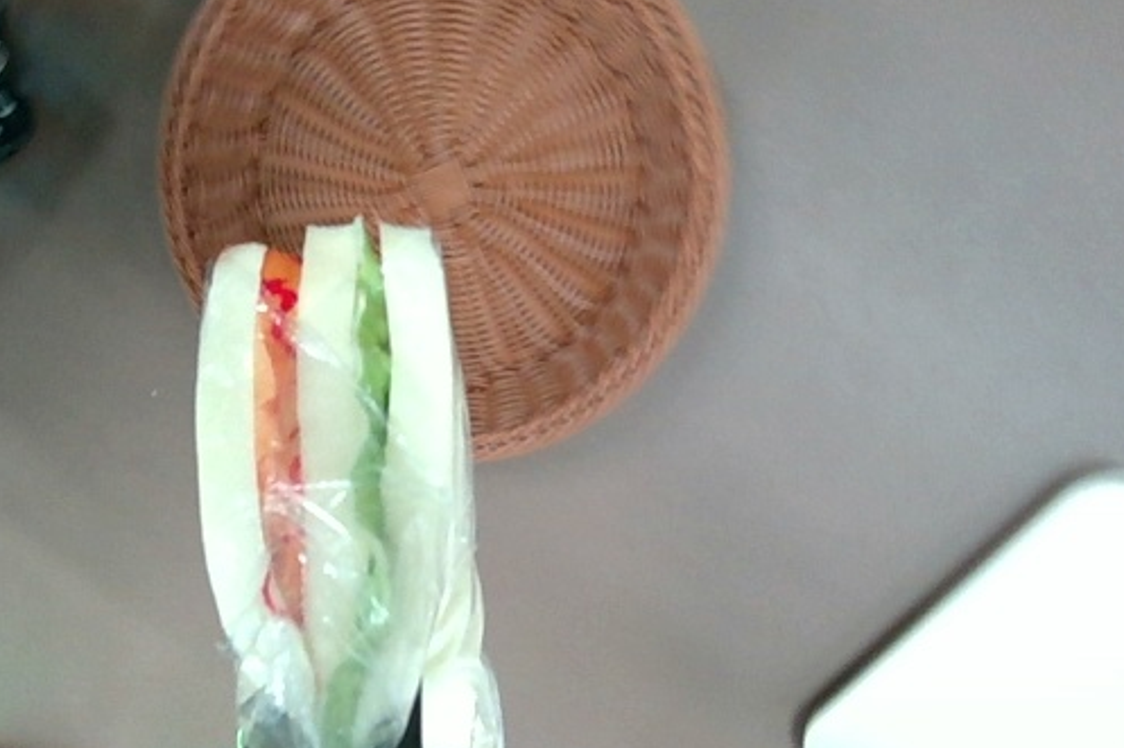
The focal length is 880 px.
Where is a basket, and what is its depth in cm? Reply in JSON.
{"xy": [439, 48], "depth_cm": 46.7}
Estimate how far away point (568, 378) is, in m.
0.491
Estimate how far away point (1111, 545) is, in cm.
51.6
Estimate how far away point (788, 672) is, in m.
0.573
